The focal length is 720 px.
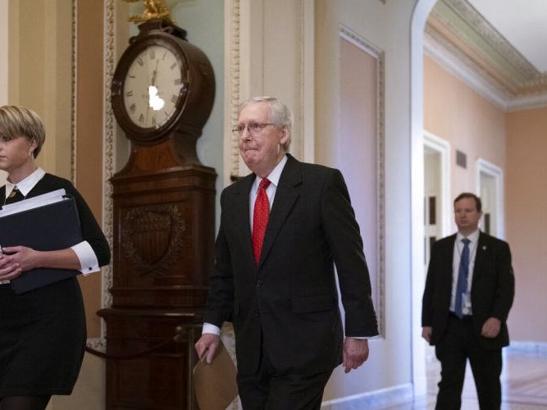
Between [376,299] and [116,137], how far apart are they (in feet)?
8.72

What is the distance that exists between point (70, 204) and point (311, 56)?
2.75 m

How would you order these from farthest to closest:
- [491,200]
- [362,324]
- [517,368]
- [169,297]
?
[491,200]
[517,368]
[169,297]
[362,324]

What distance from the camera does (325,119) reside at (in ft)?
17.2

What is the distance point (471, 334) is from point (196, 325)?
184 cm

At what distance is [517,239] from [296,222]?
1132 centimetres

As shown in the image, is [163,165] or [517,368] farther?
[517,368]

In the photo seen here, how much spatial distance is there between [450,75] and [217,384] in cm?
921

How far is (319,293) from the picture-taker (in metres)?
2.41

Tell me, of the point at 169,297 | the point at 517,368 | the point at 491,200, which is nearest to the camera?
the point at 169,297

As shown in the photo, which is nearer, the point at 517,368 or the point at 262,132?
the point at 262,132

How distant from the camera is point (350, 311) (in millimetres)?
2386

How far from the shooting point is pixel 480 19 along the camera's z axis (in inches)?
385

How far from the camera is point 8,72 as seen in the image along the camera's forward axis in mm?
4105

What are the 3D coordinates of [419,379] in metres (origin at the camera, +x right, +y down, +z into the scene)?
(1.33, 1.59, 6.60)

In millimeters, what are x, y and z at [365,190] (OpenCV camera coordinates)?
(754, -118, 5926)

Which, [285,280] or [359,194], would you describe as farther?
[359,194]

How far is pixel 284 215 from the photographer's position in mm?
2446

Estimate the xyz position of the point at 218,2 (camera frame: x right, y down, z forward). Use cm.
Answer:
(-34, -125, 443)

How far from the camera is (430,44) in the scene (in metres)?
10.0

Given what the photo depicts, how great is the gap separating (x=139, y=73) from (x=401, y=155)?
2.90 m

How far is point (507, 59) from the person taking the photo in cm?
1154

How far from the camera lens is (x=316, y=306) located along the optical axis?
2390mm
